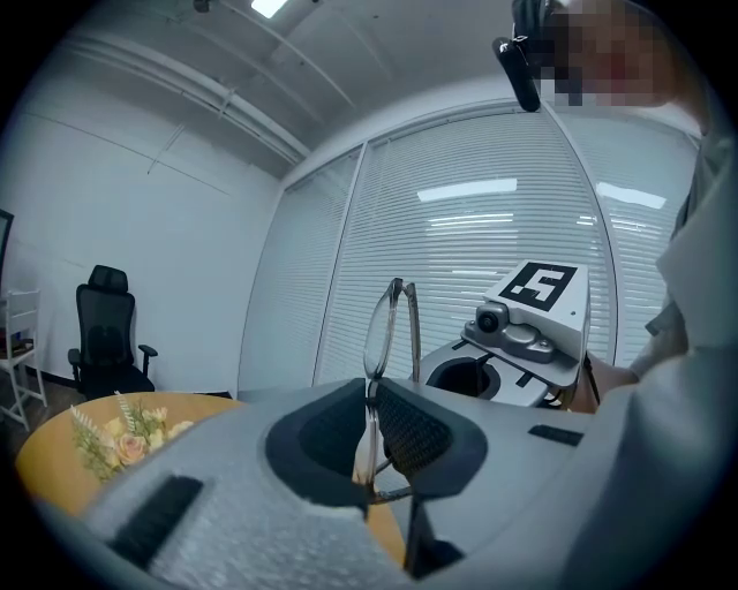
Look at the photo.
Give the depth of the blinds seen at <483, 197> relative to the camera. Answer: The z-distance from the camera to the blinds seen at <483, 197> is 546 millimetres.
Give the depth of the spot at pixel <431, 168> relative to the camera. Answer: Seen from the camera, the spot at pixel <431, 168> lies at a depth of 703 millimetres.
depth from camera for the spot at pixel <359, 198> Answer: The spot at pixel <359, 198> has a depth from the camera of 916 millimetres.
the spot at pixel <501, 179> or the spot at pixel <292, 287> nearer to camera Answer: Comparing the spot at pixel <501, 179> with the spot at pixel <292, 287>, the nearer to the camera is the spot at pixel <501, 179>.
